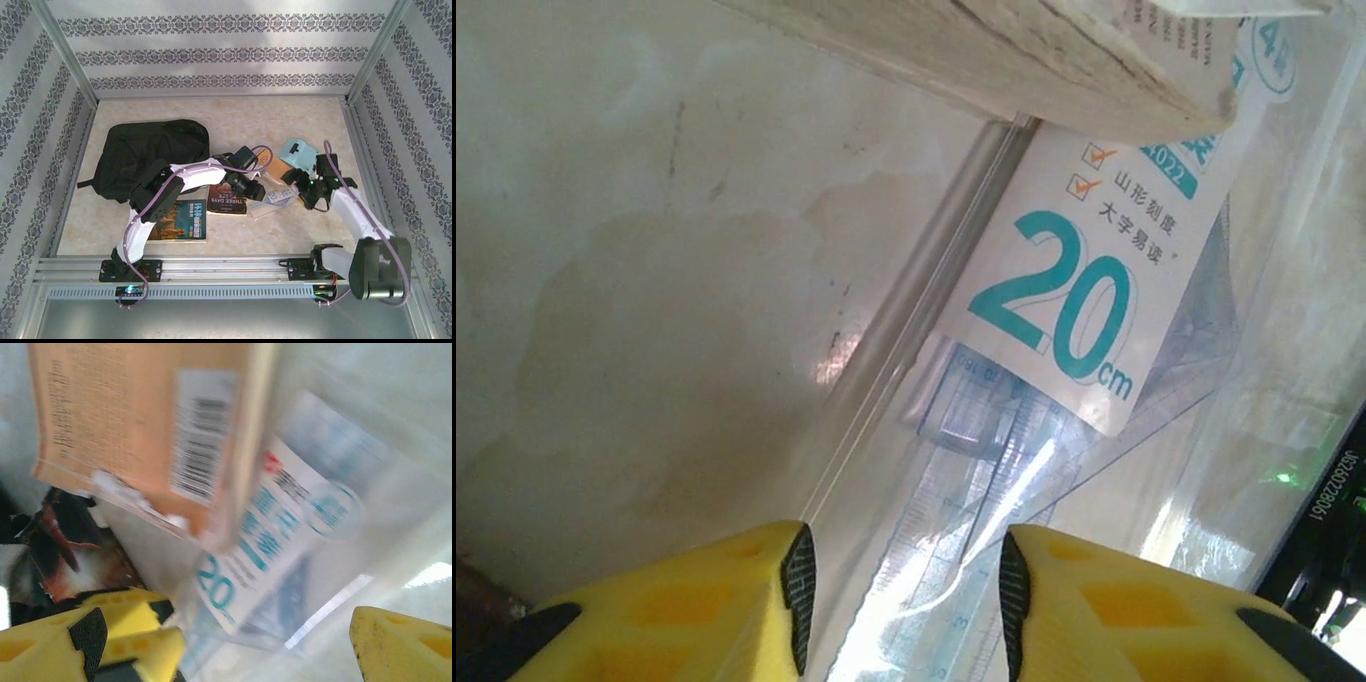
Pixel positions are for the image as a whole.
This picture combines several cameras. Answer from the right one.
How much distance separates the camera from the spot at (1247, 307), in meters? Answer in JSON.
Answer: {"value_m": 0.184}
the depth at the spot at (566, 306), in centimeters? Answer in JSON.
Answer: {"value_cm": 7.2}
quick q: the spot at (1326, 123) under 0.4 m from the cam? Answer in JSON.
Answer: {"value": true}
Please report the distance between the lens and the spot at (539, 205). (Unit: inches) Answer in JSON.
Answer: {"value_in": 2.7}
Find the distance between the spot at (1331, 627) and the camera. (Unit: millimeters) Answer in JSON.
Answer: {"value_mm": 298}
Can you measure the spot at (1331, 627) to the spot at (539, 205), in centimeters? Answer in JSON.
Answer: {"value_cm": 39.7}
